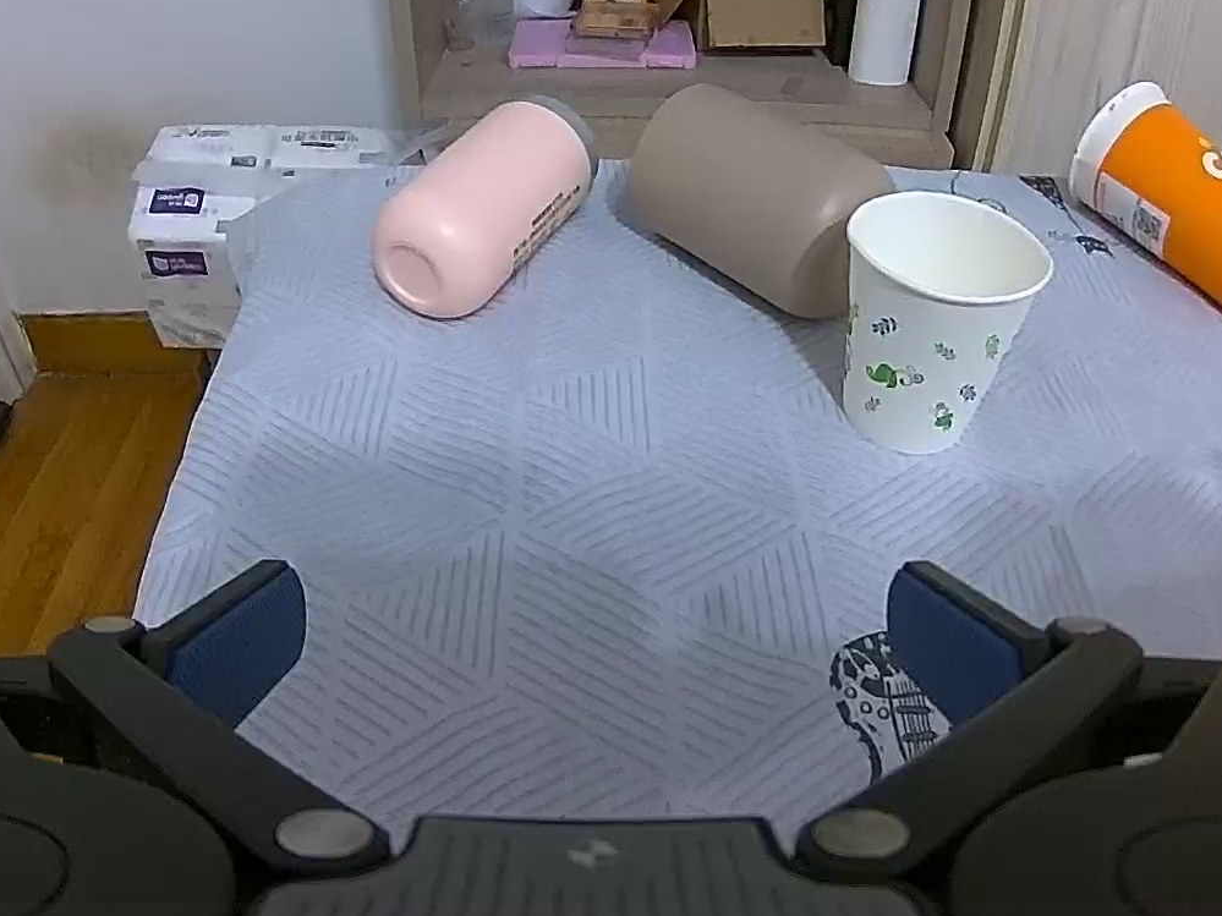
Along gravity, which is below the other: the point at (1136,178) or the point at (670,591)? the point at (670,591)
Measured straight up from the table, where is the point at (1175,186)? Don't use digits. five centimetres
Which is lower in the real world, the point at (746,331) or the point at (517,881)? the point at (746,331)
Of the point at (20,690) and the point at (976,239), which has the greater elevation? the point at (20,690)
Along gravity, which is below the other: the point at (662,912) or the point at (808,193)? the point at (808,193)
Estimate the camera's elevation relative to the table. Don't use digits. twenty-four centimetres
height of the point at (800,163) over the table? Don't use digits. seven centimetres
